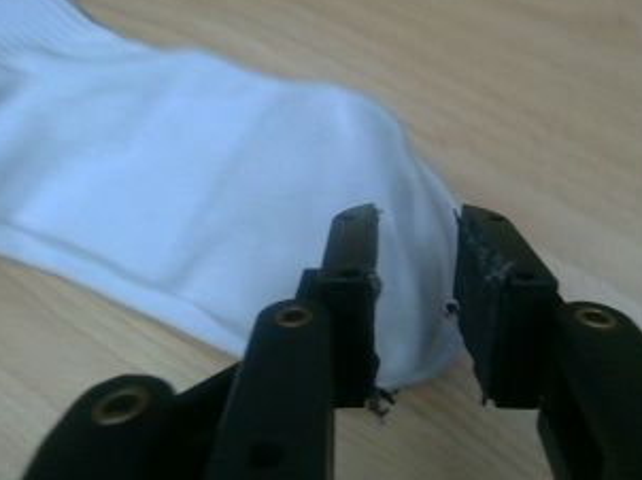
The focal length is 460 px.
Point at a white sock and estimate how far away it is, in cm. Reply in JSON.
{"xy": [147, 168], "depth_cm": 16.1}
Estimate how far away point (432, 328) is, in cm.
13.2
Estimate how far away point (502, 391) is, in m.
0.08
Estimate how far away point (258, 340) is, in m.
0.07
